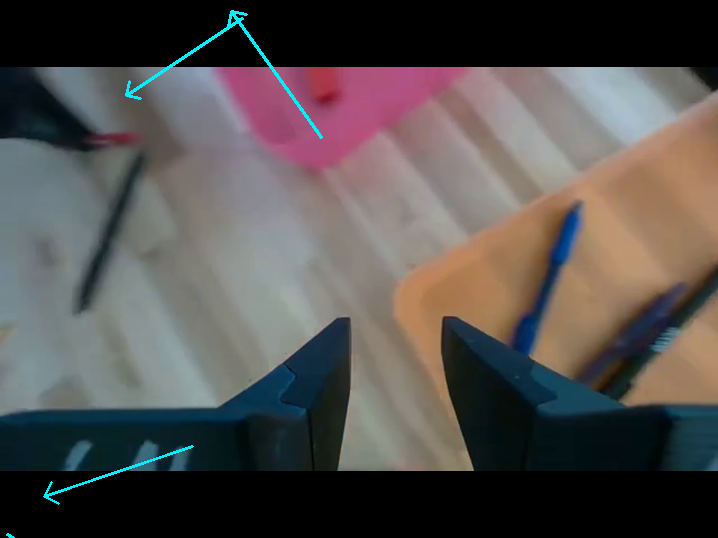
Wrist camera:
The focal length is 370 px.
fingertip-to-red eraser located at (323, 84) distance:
9.3 inches.
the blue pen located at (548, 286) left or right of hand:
Right.
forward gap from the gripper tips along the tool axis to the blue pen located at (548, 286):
5.0 inches.
